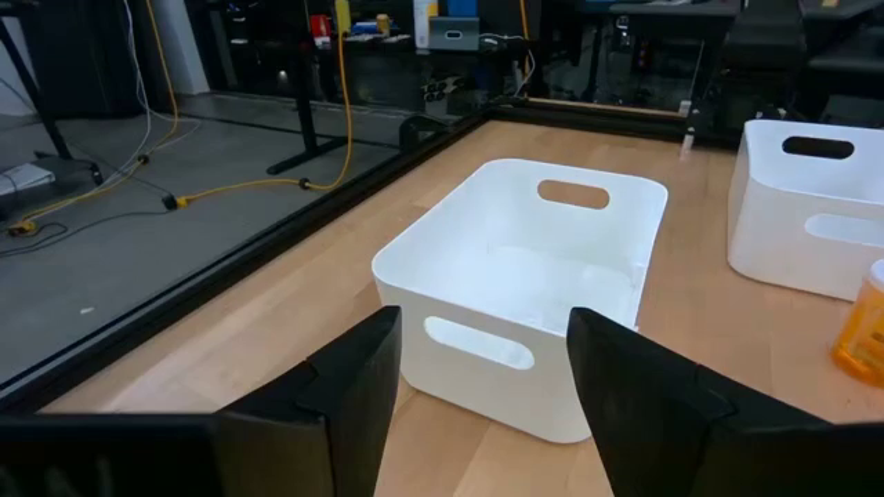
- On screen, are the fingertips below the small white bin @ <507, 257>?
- yes
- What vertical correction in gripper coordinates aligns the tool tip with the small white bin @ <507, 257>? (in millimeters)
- down 82 mm
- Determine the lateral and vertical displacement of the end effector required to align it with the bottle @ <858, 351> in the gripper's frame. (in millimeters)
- right 241 mm, down 93 mm
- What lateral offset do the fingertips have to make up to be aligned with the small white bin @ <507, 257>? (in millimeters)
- right 42 mm
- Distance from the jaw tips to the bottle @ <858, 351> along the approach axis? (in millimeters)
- around 137 mm
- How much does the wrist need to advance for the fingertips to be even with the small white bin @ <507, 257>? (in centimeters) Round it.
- around 27 cm
